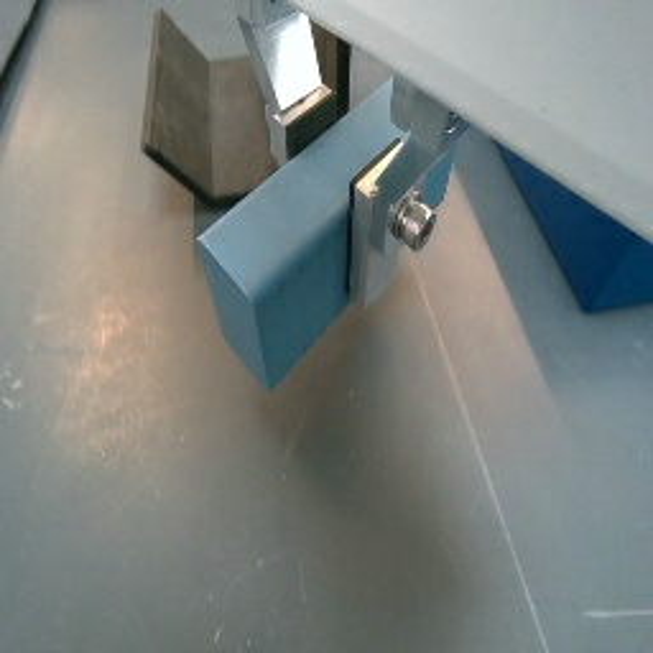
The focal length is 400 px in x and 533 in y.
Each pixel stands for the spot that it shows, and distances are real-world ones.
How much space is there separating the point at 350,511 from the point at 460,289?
10.0 cm

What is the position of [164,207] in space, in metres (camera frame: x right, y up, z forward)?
(-0.089, 0.051, 0.228)

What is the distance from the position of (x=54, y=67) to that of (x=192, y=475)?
288 mm

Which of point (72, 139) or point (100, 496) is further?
point (72, 139)

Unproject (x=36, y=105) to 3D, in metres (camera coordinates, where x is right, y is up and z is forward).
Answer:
(-0.200, 0.118, 0.280)

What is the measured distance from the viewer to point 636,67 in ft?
0.166

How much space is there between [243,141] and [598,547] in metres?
0.231

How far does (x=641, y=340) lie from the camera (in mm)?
182

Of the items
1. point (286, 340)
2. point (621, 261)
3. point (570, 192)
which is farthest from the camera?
point (570, 192)

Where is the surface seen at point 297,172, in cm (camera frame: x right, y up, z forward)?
(-0.7, 3.9, 13.3)

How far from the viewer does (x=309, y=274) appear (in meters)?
0.126

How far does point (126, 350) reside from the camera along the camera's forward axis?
0.183 metres

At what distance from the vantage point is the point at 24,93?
28.8 centimetres

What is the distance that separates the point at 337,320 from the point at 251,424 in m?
0.055

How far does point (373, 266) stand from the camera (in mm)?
135

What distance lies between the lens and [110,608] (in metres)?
0.135

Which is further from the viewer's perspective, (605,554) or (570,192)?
(570,192)

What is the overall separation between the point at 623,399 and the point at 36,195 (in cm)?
31.7

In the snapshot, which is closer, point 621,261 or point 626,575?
point 626,575

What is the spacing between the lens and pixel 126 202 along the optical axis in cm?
23.1

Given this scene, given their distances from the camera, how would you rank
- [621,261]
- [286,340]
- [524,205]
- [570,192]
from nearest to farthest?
1. [286,340]
2. [621,261]
3. [570,192]
4. [524,205]

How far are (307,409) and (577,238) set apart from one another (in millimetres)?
142

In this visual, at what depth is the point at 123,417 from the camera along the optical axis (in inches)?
6.61
